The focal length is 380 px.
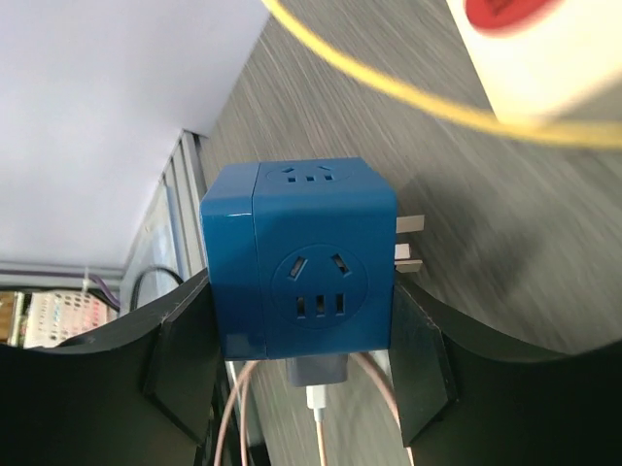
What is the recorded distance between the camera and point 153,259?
1.513ft

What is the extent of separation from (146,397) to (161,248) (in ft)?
1.286

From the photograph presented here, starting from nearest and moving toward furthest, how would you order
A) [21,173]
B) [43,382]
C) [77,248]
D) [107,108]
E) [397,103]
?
[43,382] → [397,103] → [107,108] → [21,173] → [77,248]

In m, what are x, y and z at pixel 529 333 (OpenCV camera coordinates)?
(0.072, 0.034, 0.125)

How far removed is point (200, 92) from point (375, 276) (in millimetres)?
347

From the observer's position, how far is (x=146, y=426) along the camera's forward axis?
7.7 centimetres

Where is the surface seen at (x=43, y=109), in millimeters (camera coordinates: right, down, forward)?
(-258, -118, 360)

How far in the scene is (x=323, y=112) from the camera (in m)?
0.233

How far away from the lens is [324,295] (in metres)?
0.120

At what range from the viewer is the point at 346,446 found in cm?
18.4

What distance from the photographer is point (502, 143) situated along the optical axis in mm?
140

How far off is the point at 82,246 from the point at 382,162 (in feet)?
1.619

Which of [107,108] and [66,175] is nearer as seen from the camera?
[107,108]

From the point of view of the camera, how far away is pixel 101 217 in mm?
496

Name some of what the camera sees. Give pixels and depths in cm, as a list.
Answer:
- grey plug (316,369): 15.1 cm

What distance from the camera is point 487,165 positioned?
14.4 cm

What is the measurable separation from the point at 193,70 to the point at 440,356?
0.373 meters

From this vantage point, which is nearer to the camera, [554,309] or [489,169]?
[554,309]
